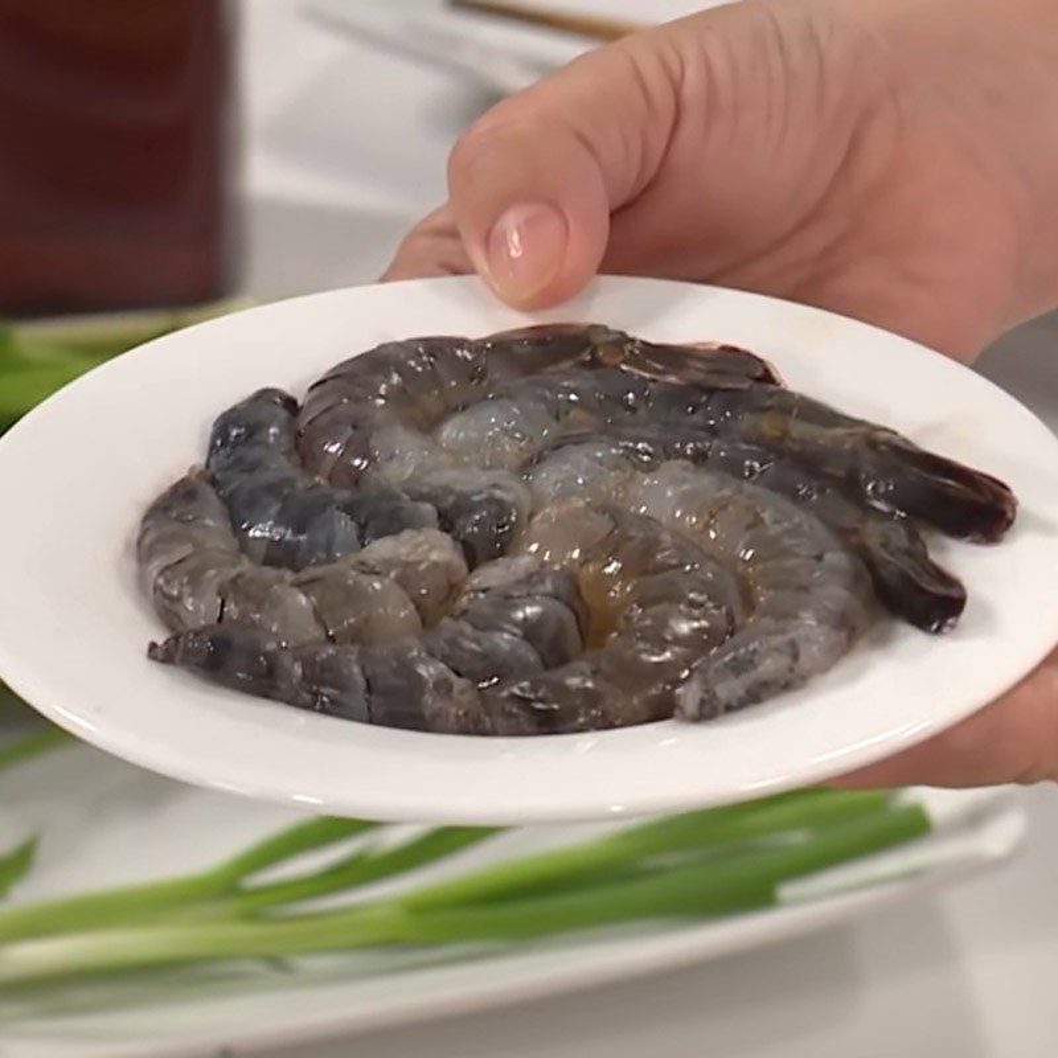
**Question:** How wide does the shrimp tail at (x=946, y=493) measure?
**Answer:** That'd be about 1.1 cm.

**Question:** Looking at the gray shrimp at (x=464, y=380), how wide is it?
**Answer:** Around 2.1 cm across.

